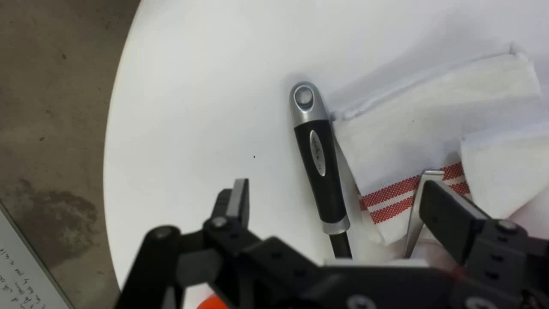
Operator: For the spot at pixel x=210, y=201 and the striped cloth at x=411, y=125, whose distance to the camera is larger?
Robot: spot at pixel x=210, y=201
